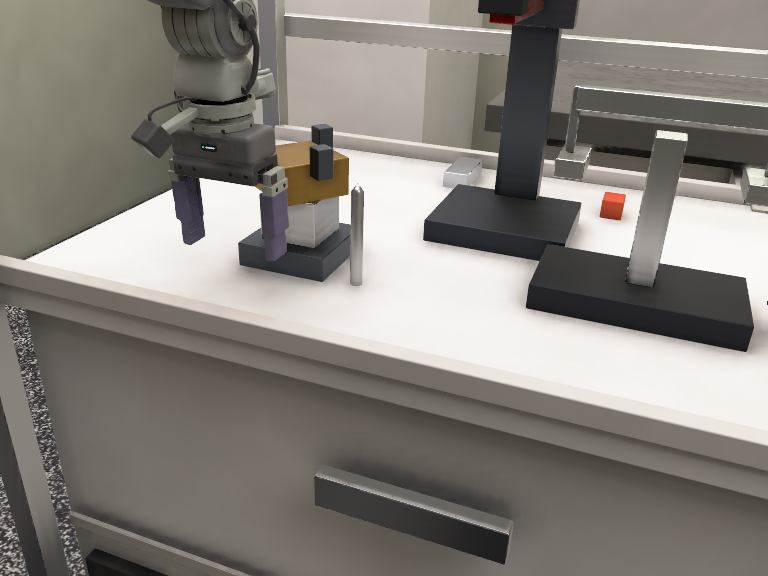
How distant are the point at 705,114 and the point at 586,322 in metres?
0.23

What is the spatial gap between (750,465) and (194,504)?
626 mm

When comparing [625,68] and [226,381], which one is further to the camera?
[625,68]

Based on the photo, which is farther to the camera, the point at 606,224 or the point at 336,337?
the point at 606,224

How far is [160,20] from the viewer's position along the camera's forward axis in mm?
3284

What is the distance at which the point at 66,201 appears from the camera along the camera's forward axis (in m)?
2.95

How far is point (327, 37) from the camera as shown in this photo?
1254 mm

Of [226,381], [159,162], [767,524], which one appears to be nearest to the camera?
[767,524]

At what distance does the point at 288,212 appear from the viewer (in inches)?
31.68

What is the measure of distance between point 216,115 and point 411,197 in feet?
1.48

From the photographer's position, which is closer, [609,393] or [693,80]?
[609,393]

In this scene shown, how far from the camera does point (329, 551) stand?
2.679ft

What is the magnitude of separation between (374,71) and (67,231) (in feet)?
5.26

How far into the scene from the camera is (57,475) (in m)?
1.72

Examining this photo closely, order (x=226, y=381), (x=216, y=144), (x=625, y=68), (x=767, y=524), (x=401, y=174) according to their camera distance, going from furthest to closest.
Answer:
(x=625, y=68), (x=401, y=174), (x=226, y=381), (x=216, y=144), (x=767, y=524)

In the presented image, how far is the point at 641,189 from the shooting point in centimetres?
113.0

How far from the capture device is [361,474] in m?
0.75

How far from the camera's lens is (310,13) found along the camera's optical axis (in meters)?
2.17

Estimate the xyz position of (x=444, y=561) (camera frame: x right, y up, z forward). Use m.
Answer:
(0.065, -0.293, 0.755)

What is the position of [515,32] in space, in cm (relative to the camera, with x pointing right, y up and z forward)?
(16.8, 32.6, 90.1)

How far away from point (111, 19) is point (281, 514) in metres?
2.79

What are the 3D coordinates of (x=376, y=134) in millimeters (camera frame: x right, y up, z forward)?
(-24, 492, 2260)

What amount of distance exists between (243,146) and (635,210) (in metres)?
0.63
